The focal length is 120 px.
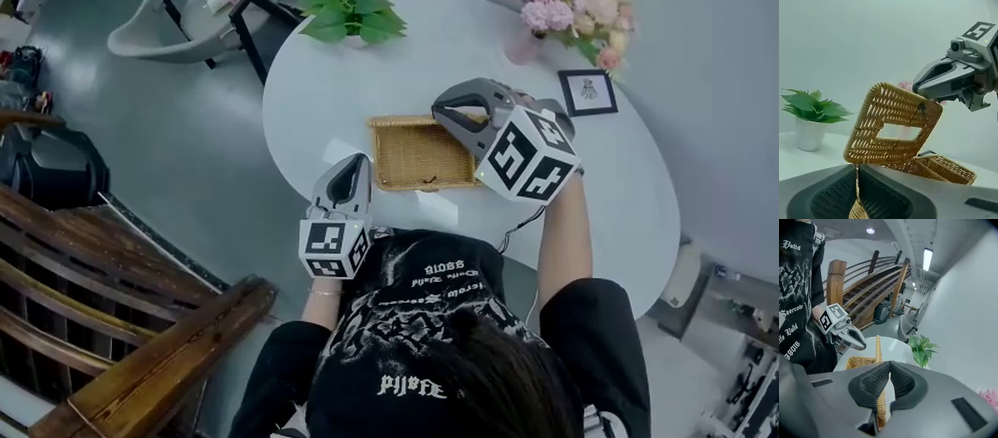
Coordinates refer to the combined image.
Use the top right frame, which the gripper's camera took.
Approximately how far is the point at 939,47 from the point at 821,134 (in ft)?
2.385

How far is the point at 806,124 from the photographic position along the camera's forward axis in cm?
26.1

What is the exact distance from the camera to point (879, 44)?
583mm

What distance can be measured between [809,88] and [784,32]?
414 mm

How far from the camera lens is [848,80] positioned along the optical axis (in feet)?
1.873

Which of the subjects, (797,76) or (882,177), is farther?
(797,76)

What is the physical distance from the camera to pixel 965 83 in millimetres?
195

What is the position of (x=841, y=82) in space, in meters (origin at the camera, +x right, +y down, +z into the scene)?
(-0.235, -0.137, 0.565)

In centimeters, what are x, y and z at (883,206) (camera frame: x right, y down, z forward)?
(0.0, 7.2, 7.6)

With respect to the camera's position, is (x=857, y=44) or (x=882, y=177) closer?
(x=882, y=177)

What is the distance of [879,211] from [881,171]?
0.032 metres

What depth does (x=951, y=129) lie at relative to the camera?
68.5 centimetres

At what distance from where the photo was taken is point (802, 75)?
0.521 meters

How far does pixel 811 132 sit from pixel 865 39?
0.532 meters

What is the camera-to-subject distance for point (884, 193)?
0.248 ft

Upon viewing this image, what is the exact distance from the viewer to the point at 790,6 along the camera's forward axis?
17.96 inches

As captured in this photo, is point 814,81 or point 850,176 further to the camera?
point 814,81
